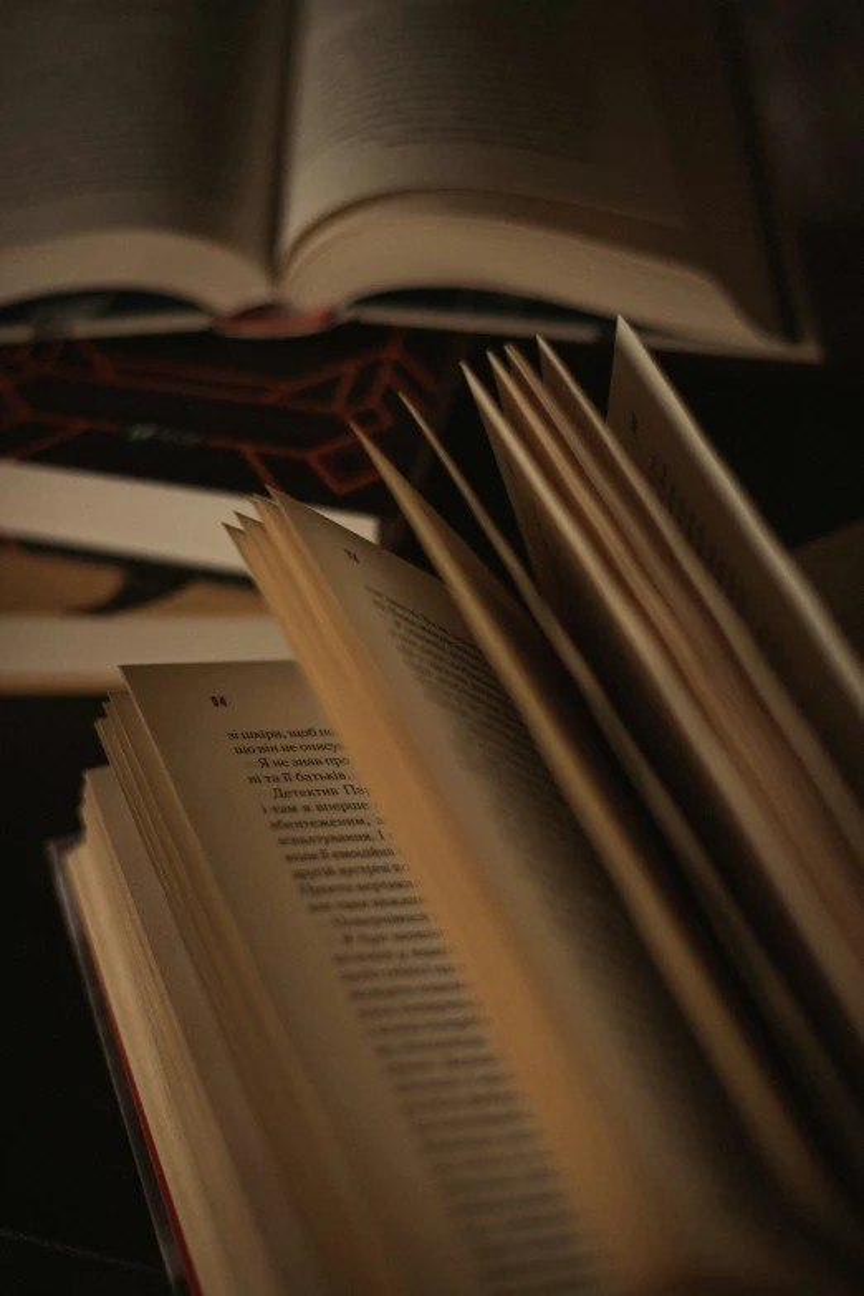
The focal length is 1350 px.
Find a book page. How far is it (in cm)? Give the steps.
Pixel: (517, 901)
Edge pixels: (292, 504), (735, 1272)
Size in pixels = √((735 − 292)² + (1272 − 504)²) = 887 px
Physical size ≈ 16.5 cm
Depth = focal length × physical size / size in pixels = 1350 × 16.5 / 887 = 25.1 cm
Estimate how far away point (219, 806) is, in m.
0.298
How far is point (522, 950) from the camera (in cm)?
23.2
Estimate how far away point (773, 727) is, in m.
0.253
